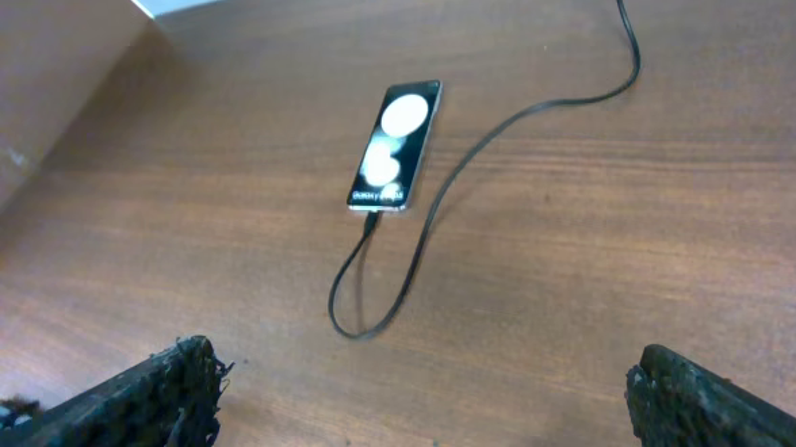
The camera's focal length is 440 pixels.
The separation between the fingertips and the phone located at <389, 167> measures 372 mm.
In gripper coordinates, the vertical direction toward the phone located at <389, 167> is down.
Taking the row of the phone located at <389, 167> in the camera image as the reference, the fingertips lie below it.
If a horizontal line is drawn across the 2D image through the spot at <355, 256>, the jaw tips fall below it.
